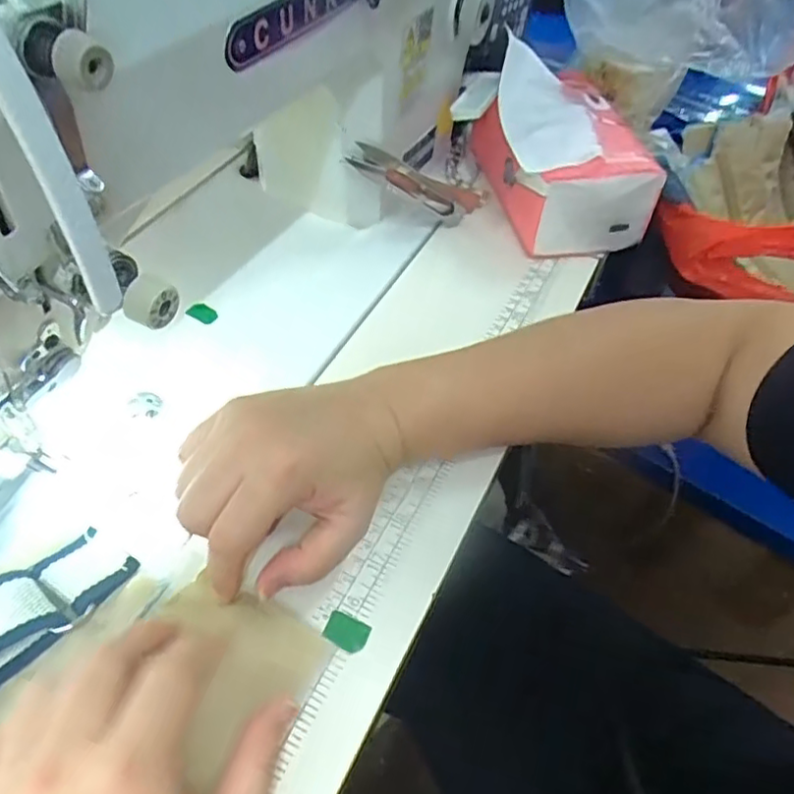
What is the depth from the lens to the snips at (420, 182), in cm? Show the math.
Edge pixels: (346, 155), (475, 209)
Actual size across the line of sight ≈ 10.3 cm
Size in the image = sqrt((475 - 346)^2 + (209 - 155)^2) = 140 px
Focal length ≈ 640 px
Distance from the camera = focal length * actual size / size in the image = 640 * 10.3 / 140 = 47.1 cm
